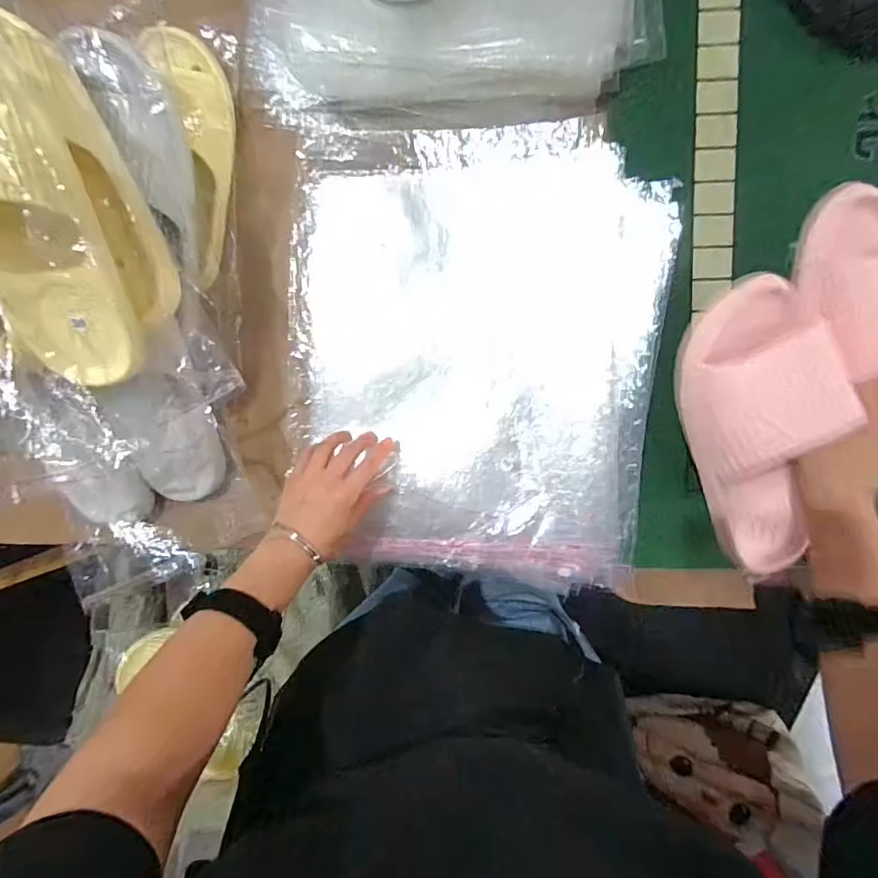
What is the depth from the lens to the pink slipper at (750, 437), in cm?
37.6
